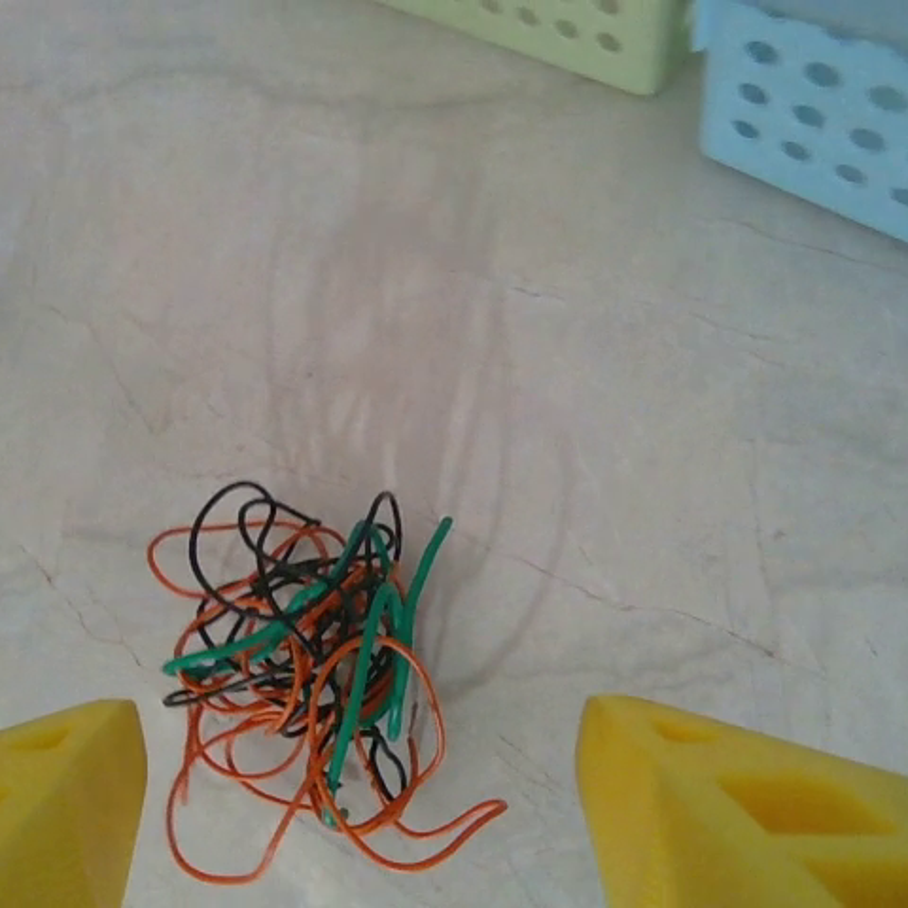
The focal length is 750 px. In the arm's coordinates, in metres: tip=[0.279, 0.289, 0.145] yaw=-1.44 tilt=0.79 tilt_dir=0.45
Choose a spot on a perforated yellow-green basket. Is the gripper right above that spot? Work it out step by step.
Perforated yellow-green basket: pixel (627, 46)
Going straight down, the gripper lands at: (496, 700)
Error right in the picture ≈ 0.056 m
Error up in the picture ≈ 0.187 m
Picture right, in the arm's axes = (cos(yaw), sin(yaw)) = (cos(-1.44), sin(-1.44)) = (0.130, -0.991)
Picture up, in the arm's axes = (-sin(yaw), cos(yaw)) = (0.991, 0.130)
Move = error right × picture right + error up × picture up = 0.056 × (0.130, -0.991) + 0.187 × (0.991, 0.130) = (0.193, -0.031) m
New position = tip + move = (0.279, 0.289) + (0.193, -0.031) = (0.472, 0.258) m
Length of the move = √(0.193² + (-0.031)²) = 0.195 m
Lined up (within 0.02 m)? 0.195 ≥ 0.02, so no
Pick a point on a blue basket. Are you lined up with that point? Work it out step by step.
Blue basket: pixel (840, 118)
Going straight down, the gripper lands at: (496, 700)
Error right in the picture ≈ 0.097 m
Error up in the picture ≈ 0.133 m
Picture right, in the arm's axes = (cos(yaw), sin(yaw)) = (cos(-1.44), sin(-1.44)) = (0.130, -0.991)
Picture up, in the arm's axes = (-sin(yaw), cos(yaw)) = (0.991, 0.130)
Move = error right × picture right + error up × picture up = 0.097 × (0.130, -0.991) + 0.133 × (0.991, 0.130) = (0.144, -0.079) m
New position = tip + move = (0.279, 0.289) + (0.144, -0.079) = (0.423, 0.210) m
Length of the move = √(0.144² + (-0.079)²) = 0.164 m
Lined up (within 0.02 m)? 0.164 ≥ 0.02, so no
